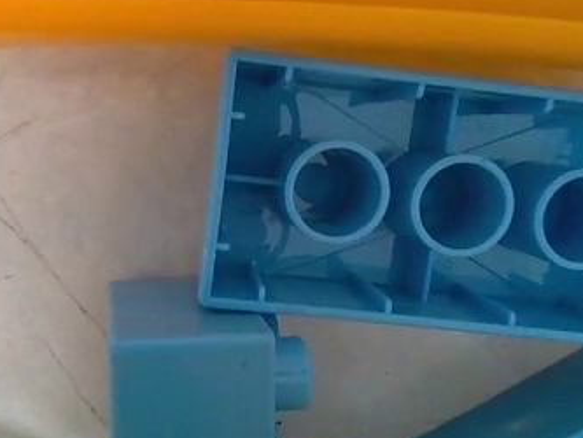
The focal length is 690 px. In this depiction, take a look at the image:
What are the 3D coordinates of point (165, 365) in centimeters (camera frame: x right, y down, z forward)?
(-1.4, 1.7, 7.7)

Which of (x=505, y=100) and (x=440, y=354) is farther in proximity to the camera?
(x=440, y=354)

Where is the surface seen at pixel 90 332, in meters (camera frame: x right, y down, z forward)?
(-0.032, 0.018, 0.107)

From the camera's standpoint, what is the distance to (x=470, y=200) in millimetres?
96

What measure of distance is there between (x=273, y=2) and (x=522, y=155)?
0.050 m

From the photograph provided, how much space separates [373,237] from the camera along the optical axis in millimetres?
105

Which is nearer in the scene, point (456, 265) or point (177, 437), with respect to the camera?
point (177, 437)

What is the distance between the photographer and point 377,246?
105 millimetres

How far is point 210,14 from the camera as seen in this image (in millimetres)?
73

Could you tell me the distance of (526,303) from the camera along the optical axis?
0.105m

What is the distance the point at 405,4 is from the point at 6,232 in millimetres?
67

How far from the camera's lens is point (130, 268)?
107 mm

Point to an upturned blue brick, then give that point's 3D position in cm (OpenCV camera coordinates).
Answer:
(457, 200), at (2.2, -0.2, 9.8)

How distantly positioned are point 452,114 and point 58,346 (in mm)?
68

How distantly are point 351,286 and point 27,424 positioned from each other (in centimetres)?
5.7

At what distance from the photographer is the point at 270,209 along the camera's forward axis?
0.098 m

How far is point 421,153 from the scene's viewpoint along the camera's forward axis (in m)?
0.097
